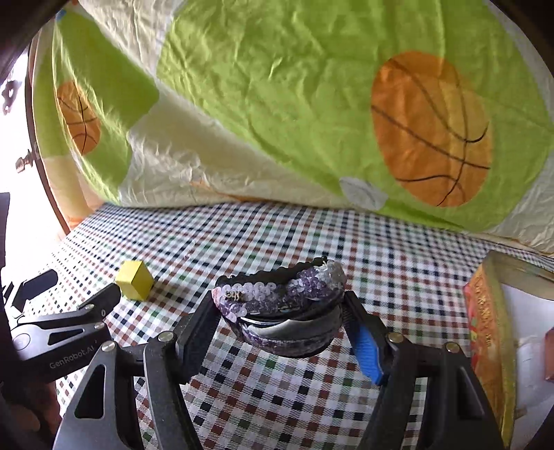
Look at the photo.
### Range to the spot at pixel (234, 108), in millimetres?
The depth is 184 mm.

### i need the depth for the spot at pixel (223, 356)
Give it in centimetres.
The camera is 14.4 cm from the spot at pixel (223, 356).

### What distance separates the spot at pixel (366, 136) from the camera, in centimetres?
16.9 cm.

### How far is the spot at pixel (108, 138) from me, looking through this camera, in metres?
It's roughly 0.218 m from the lens.

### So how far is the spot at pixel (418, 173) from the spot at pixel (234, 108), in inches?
roughly 7.8 in

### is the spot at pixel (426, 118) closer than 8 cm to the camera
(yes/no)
No

